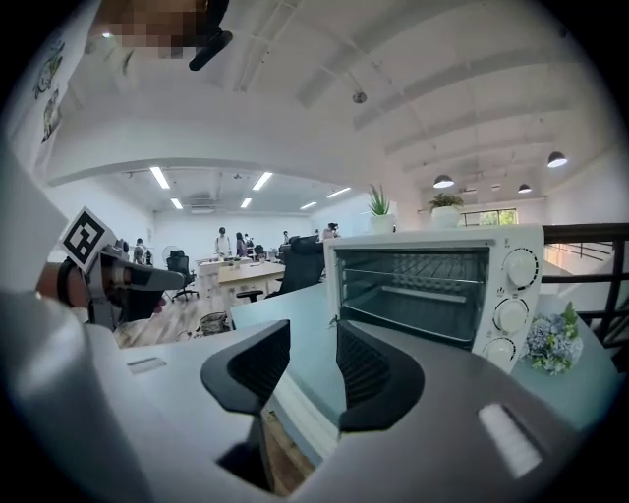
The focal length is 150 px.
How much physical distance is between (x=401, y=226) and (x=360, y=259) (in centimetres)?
497.6

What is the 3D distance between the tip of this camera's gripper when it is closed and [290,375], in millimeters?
261

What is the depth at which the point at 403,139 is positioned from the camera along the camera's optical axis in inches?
114.61

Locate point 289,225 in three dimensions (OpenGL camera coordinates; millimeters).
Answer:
(-930, 906, -5497)

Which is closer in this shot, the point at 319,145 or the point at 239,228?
the point at 319,145

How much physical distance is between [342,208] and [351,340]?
218.27 inches

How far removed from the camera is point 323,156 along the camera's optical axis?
2492 millimetres

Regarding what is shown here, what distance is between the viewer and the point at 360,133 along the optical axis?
2901mm

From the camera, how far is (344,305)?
1.270ft

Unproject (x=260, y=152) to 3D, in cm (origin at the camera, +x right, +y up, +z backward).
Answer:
(-74.1, 135.0, -178.9)

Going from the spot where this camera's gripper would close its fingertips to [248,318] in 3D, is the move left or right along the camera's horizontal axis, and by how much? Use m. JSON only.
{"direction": "left", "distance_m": 0.245}

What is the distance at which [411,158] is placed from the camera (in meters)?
3.498

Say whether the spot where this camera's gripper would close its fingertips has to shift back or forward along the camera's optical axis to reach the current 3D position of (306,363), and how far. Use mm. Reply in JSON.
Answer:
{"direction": "forward", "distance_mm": 183}

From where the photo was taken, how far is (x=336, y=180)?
108.08 inches

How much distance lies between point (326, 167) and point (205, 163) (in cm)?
198.7

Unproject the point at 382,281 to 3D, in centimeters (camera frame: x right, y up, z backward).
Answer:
(24.3, -11.3, -49.0)

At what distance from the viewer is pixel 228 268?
6.112 feet

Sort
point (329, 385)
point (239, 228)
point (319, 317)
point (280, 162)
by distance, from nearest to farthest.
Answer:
point (329, 385), point (319, 317), point (280, 162), point (239, 228)

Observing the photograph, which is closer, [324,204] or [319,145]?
[319,145]

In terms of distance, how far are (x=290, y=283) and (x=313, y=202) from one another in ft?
14.959

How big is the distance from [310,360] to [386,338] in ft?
1.032

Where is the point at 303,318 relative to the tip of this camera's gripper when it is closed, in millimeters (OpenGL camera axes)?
(-32, -195, -392)

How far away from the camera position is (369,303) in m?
0.405

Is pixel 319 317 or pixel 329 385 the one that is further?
pixel 319 317

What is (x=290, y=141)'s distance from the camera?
2.032m

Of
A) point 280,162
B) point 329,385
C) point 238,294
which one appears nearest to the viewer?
point 329,385

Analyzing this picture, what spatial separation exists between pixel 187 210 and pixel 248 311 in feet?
17.631
